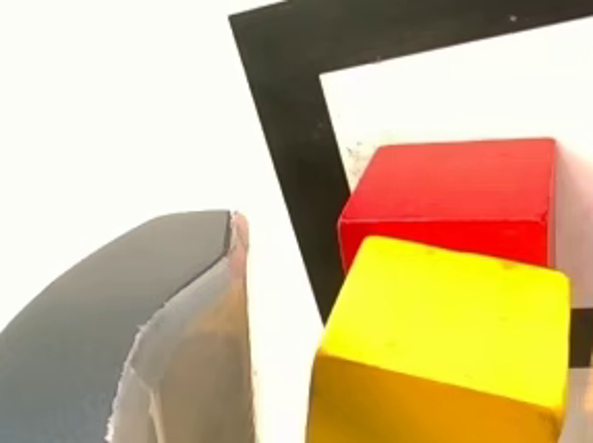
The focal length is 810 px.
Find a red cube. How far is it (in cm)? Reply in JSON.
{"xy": [450, 195], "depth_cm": 16.4}
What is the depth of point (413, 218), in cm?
15.8
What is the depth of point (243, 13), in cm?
18.9
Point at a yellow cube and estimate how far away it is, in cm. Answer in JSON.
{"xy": [442, 361], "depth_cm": 13.1}
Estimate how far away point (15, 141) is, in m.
0.23
